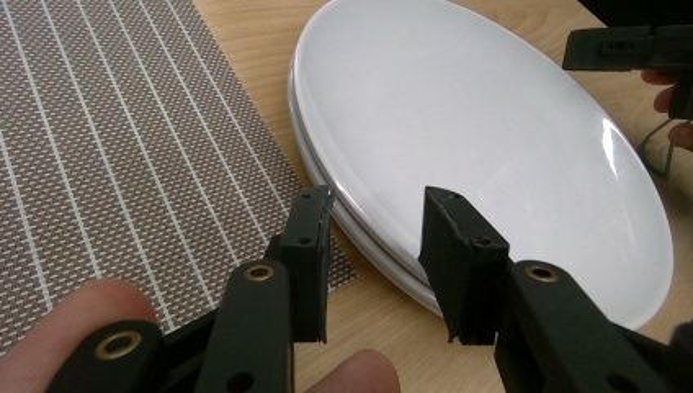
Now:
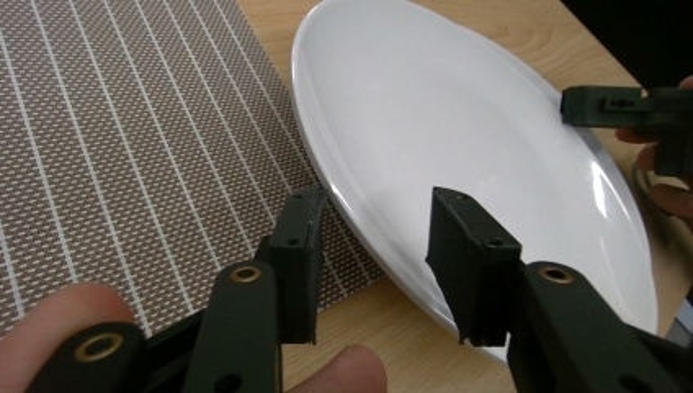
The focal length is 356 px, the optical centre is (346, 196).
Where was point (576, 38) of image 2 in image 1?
[574, 18]
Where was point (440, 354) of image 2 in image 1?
[437, 346]
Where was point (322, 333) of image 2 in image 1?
hidden
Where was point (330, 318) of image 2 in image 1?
hidden
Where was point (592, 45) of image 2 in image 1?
[592, 23]
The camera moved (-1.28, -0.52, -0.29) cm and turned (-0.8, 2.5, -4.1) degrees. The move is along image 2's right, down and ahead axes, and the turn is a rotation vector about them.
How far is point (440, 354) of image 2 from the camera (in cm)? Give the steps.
Match in image 1: (437, 346)
Lens distortion: small
Without the rotation = (437, 346) rotated by (0.8, -2.5, 4.1) degrees = (410, 344)
Shift in x = 410 - 440 = -30 px
Pixels from centre = 410 - 346 = 64 px
Depth = (focal length * move right - pixels from centre * move ahead) / shift = (356 * (-1.28) - 64 * (-0.29)) / (-30) = (-455.68 - (-18.56)) / (-30) = -437.12 / (-30) = 14.6 cm
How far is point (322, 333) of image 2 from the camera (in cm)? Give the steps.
Match in image 1: hidden, so can't triangulate
Depth by eye ~ 12.7 cm
